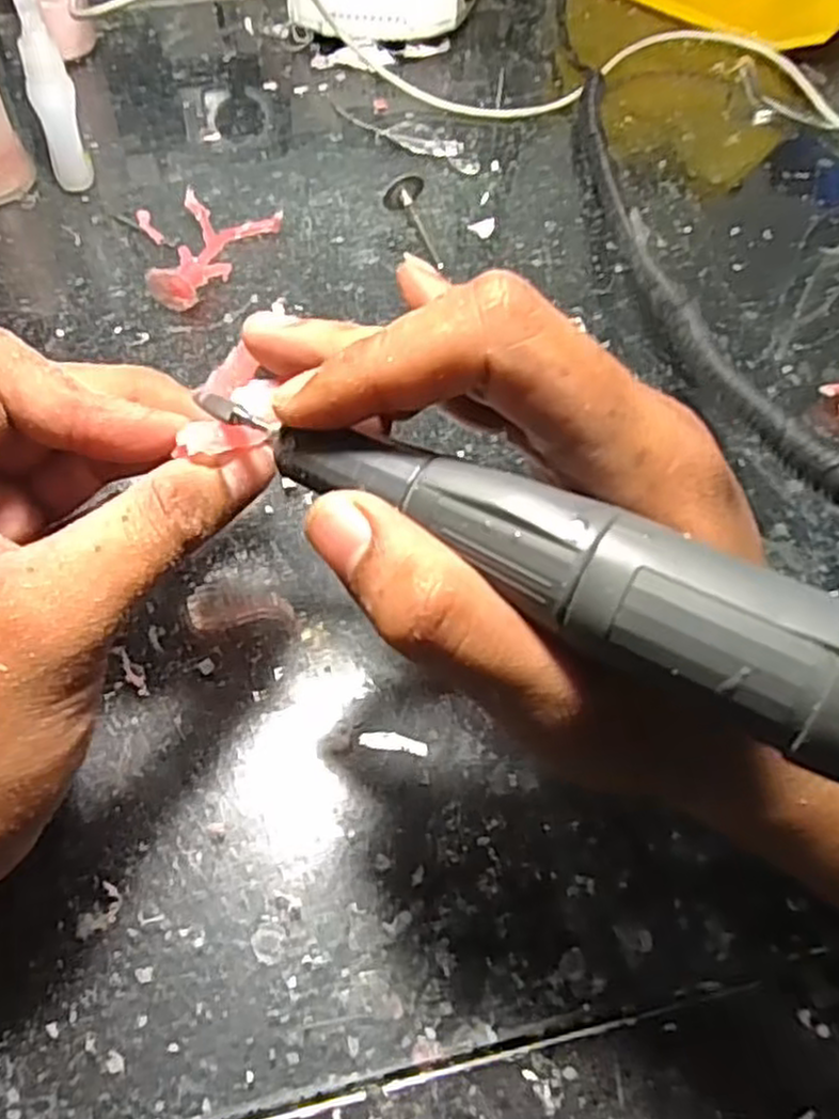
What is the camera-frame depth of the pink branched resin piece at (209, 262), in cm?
35.9
